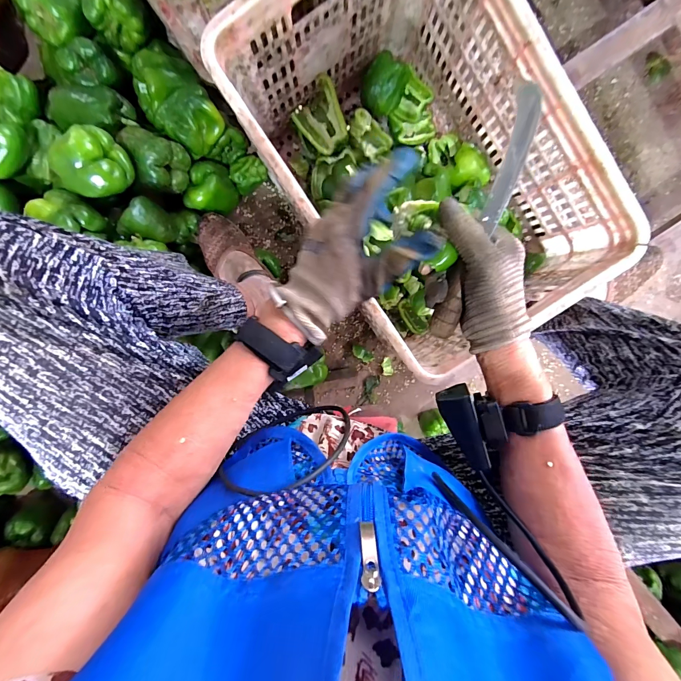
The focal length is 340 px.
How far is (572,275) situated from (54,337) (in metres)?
0.611

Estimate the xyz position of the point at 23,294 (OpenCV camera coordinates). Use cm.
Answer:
(-25.3, -3.7, 26.8)

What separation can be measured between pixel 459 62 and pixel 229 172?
0.429 m

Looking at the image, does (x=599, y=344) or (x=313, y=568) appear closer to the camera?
(x=313, y=568)

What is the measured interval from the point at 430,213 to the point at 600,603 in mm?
318

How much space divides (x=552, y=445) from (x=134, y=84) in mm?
807

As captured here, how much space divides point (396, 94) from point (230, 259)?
431 millimetres

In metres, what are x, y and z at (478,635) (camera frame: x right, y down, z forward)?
(0.068, 0.146, 0.166)

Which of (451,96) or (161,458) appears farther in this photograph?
(451,96)

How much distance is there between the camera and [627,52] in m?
0.541

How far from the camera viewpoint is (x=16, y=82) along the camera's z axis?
53.2cm

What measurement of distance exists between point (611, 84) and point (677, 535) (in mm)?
808

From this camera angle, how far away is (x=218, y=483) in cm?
29.3

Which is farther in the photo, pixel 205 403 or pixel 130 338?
pixel 130 338

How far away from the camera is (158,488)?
10.16 inches

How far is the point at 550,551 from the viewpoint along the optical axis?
0.876 feet

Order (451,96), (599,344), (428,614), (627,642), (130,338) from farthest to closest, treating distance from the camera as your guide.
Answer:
(451,96) → (599,344) → (130,338) → (627,642) → (428,614)

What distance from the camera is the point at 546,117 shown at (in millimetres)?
440

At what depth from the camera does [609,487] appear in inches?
11.41

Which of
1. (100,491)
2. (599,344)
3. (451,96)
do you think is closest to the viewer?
(100,491)

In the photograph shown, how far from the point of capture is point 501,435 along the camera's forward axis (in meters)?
0.274

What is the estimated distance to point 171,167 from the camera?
545 mm

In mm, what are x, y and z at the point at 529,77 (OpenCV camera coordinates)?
(241, -336, 429)
